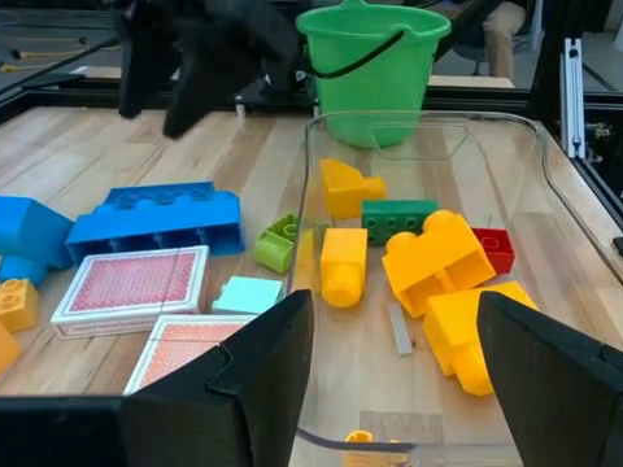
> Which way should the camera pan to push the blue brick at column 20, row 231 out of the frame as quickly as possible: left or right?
right
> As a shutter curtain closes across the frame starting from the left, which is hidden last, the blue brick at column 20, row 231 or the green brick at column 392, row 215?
the green brick
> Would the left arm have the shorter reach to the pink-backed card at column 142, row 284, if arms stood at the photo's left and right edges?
yes
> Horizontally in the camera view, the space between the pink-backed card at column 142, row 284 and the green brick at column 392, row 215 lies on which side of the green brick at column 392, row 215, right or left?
left
